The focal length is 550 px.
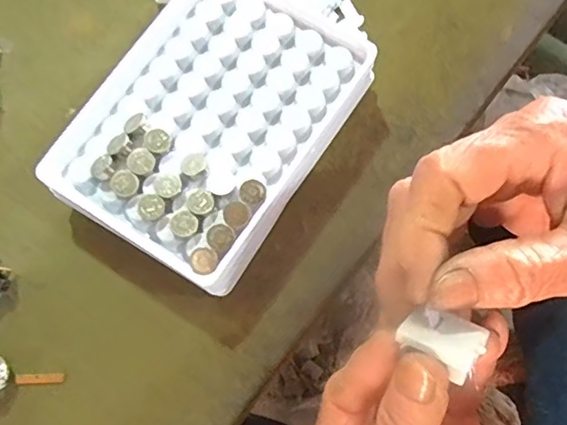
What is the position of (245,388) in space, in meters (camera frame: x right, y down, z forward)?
(-0.016, 0.078, 0.239)

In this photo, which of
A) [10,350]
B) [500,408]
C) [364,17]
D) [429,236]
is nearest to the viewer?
[429,236]

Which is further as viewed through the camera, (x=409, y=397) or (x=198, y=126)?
(x=198, y=126)

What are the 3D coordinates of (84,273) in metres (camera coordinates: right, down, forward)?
(-0.090, 0.030, 0.267)

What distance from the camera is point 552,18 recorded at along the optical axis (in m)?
0.280

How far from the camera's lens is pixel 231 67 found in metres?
0.265

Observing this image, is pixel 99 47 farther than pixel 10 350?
Yes

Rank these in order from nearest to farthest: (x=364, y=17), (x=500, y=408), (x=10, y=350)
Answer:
(x=500, y=408) → (x=10, y=350) → (x=364, y=17)

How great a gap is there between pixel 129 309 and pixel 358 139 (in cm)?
13.3

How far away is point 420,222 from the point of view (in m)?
0.170

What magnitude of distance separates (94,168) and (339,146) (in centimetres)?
11.0

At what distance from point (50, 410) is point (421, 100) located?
224 millimetres

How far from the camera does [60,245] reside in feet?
0.895

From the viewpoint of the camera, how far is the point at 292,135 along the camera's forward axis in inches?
9.83

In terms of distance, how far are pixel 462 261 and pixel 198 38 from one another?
16.8 cm

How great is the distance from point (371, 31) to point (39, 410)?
0.239 meters

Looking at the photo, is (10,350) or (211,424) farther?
(10,350)

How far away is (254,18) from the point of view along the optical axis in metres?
0.274

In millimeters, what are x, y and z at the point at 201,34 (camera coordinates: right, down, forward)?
(-36, -80, 274)

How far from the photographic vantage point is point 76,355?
10.06 inches

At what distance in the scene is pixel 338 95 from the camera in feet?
0.842

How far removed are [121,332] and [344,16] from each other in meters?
0.191

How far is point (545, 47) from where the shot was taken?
874mm
